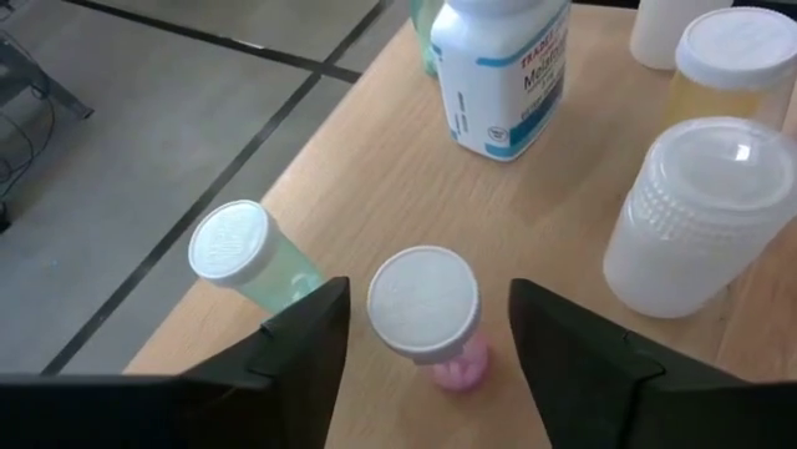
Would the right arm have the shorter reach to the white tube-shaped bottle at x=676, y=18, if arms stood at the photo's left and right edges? yes
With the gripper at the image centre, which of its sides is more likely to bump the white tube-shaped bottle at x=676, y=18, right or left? right
